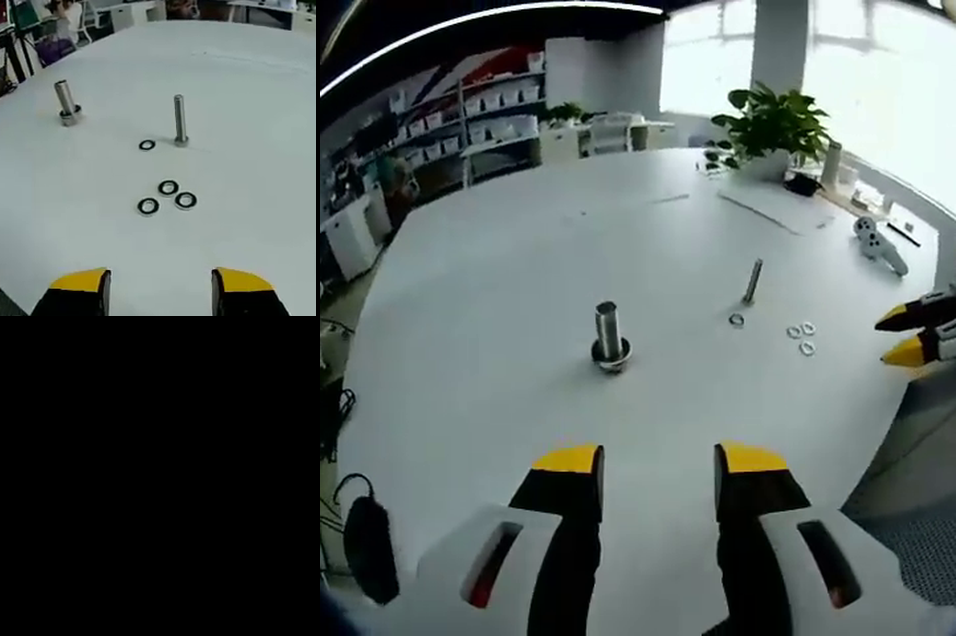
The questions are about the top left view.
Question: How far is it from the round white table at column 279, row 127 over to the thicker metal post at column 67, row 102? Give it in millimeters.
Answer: 298 mm

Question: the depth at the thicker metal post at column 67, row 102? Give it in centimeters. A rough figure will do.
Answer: 32 cm

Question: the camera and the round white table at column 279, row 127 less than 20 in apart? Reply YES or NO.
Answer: YES

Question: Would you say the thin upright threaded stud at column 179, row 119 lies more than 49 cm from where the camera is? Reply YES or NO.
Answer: NO

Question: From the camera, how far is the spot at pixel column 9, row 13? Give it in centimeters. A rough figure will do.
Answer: 49 cm

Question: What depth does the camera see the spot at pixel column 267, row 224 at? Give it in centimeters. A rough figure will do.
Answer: 17 cm

